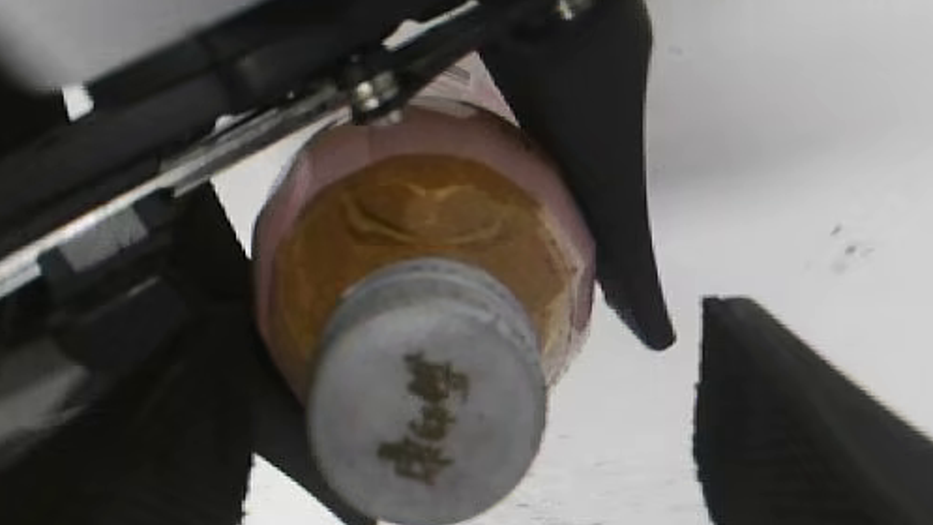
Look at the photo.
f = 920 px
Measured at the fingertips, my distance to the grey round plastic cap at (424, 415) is 1.9cm.
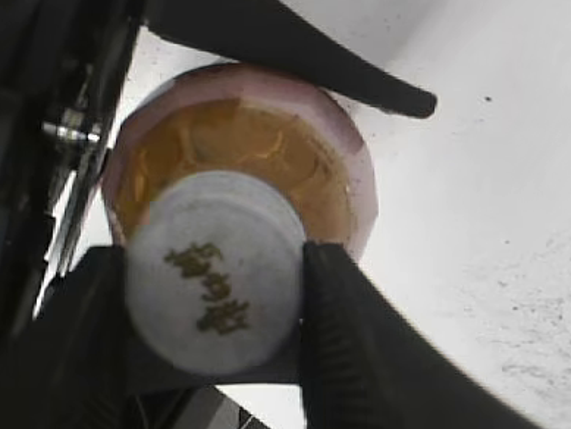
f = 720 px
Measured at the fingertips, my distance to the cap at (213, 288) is 1.6cm.
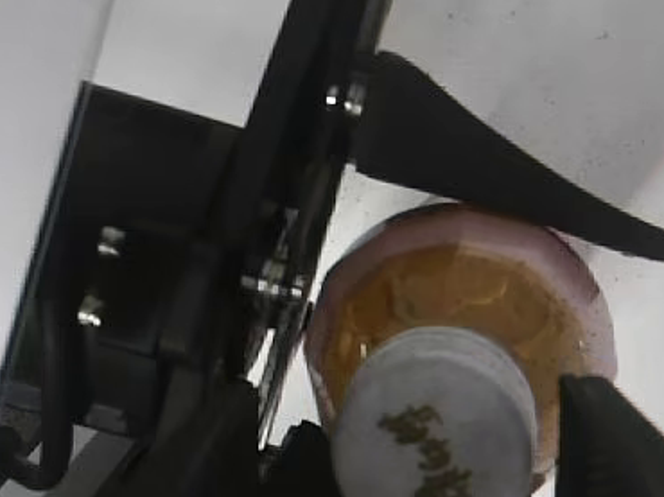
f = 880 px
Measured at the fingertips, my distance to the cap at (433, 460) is 0.5cm.
